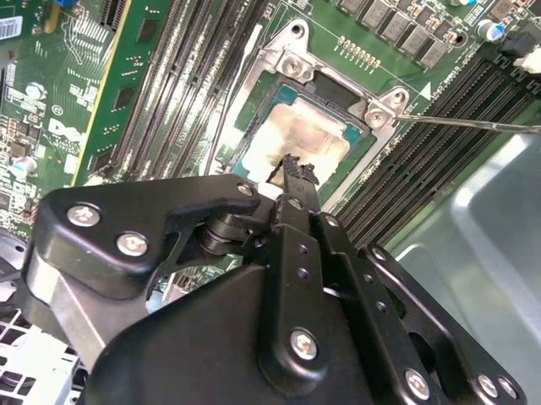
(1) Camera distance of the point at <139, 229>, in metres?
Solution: 0.074
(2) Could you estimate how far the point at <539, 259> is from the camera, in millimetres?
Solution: 135
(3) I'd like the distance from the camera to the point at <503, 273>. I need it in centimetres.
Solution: 14.5
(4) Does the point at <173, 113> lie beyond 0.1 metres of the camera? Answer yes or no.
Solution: yes
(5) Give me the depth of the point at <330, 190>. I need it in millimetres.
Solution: 183
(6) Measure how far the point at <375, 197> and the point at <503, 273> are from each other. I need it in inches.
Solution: 2.7
